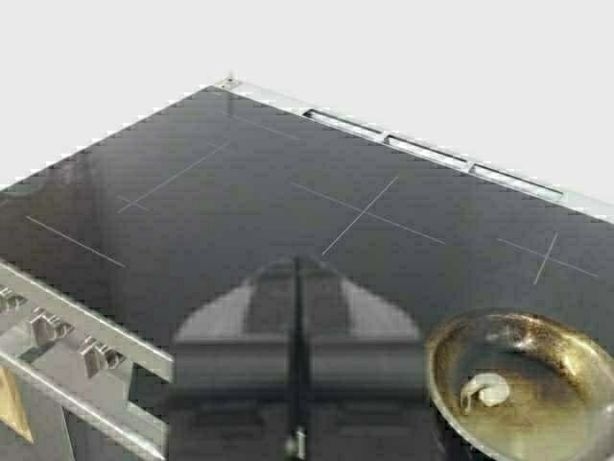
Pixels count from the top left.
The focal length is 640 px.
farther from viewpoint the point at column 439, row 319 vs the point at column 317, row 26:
The point at column 317, row 26.
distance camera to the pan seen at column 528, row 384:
23.3 in.
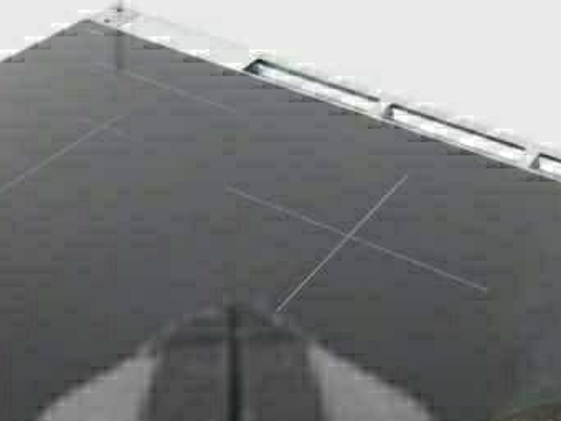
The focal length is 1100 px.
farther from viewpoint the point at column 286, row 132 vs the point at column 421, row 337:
The point at column 286, row 132.
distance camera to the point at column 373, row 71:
39.2 in.
